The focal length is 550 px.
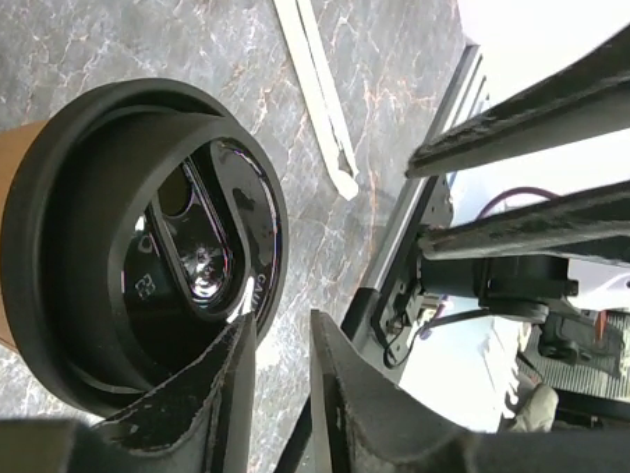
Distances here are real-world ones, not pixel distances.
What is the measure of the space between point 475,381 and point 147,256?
74.7 cm

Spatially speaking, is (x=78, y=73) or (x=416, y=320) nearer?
(x=78, y=73)

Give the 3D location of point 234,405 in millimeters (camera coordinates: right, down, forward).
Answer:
(-16, 34, 108)

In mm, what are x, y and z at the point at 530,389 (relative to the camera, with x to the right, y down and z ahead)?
(581, 416, 1491)

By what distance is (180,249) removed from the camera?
0.416 feet

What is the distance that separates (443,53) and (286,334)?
37.5 cm

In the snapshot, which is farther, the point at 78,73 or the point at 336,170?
the point at 336,170

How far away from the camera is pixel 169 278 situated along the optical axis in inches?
4.84

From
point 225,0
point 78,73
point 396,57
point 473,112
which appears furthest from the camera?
point 473,112

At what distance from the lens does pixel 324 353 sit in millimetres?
114

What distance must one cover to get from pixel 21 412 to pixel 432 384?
0.500 metres

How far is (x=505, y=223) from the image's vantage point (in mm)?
114

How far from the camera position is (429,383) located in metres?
0.615

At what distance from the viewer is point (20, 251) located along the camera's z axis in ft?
0.336

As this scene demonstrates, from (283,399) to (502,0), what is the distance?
52.6cm

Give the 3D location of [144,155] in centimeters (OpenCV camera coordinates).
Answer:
(-3.6, -1.7, 11.3)

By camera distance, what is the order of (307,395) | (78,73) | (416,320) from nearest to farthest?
1. (78,73)
2. (307,395)
3. (416,320)

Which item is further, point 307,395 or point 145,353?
point 307,395

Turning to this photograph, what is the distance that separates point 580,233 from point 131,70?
0.201m

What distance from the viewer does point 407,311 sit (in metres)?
0.500

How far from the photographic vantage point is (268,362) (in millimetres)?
345

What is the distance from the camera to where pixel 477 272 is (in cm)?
48.7

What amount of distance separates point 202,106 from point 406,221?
390 mm
